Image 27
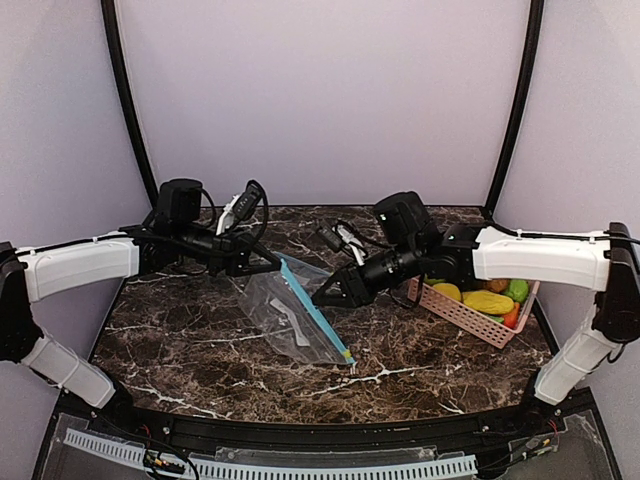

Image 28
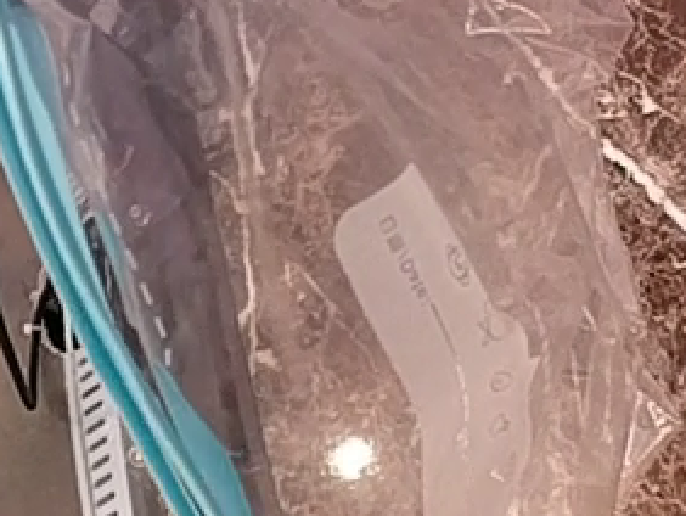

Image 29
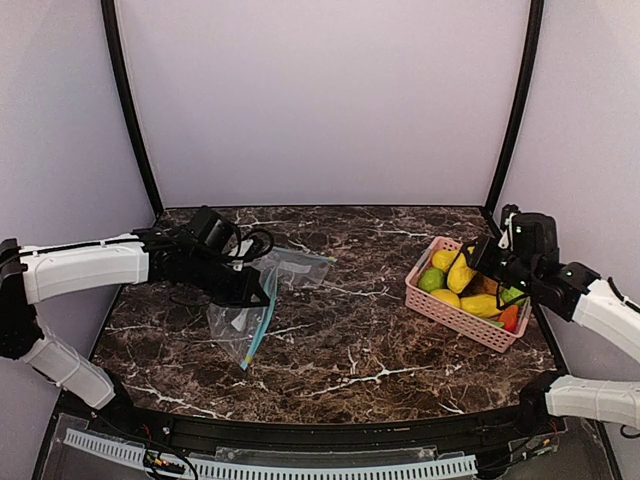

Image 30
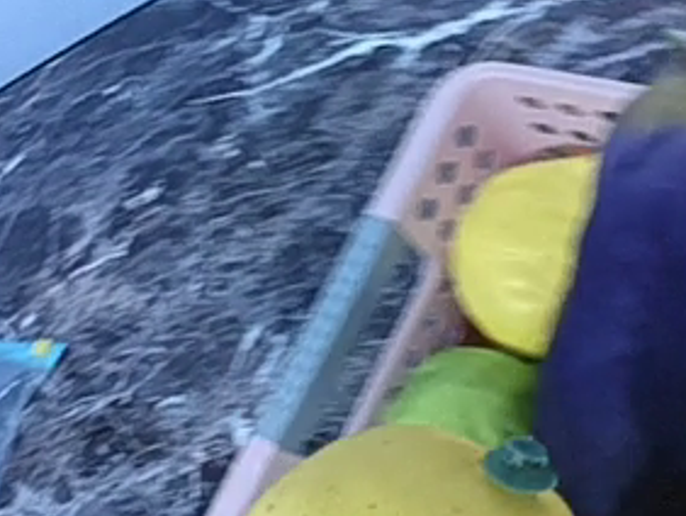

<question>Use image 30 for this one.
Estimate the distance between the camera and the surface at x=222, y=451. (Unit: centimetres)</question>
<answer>Its depth is about 36.6 cm.</answer>
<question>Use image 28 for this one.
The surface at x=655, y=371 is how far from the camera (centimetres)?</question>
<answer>About 28.3 cm.</answer>
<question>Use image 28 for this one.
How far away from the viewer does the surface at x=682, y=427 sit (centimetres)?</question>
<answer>About 27.0 cm.</answer>
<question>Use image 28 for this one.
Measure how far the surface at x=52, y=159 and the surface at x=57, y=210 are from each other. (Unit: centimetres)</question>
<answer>My estimate is 0.5 cm.</answer>
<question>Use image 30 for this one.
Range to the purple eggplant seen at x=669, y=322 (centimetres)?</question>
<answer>Around 18.8 cm.</answer>
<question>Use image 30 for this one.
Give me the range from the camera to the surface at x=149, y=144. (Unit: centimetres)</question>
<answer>It's roughly 48.6 cm from the lens.</answer>
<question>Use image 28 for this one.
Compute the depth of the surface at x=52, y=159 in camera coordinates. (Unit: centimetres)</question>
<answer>Roughly 8.1 cm from the viewpoint.</answer>
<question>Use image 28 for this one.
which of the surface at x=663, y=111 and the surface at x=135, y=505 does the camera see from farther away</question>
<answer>That would be the surface at x=135, y=505.</answer>
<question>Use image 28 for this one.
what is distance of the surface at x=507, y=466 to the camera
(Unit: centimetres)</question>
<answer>Estimated at 29.8 cm.</answer>
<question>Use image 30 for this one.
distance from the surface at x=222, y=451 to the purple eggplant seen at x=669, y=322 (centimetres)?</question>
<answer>Roughly 23.2 cm.</answer>
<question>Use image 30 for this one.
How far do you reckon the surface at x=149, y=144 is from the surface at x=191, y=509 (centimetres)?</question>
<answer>Just about 22.4 cm.</answer>
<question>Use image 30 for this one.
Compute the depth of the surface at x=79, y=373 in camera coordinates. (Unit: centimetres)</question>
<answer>43.4 cm or so.</answer>
